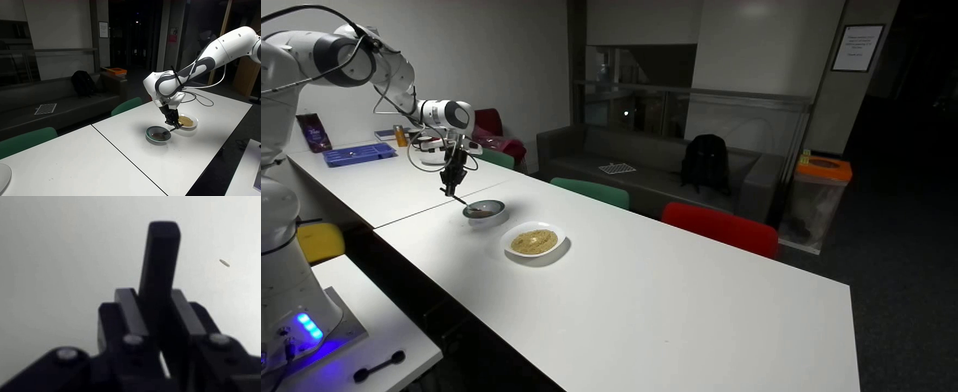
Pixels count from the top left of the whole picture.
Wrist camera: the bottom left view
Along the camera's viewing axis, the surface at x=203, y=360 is 128 mm out.
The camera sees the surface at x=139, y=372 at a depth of 115 mm.
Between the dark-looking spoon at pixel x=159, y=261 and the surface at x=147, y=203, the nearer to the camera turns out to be the dark-looking spoon at pixel x=159, y=261.
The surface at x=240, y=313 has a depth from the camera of 323 mm.
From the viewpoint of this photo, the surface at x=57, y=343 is 332 mm away.
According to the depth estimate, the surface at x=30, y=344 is 334 mm from the camera.
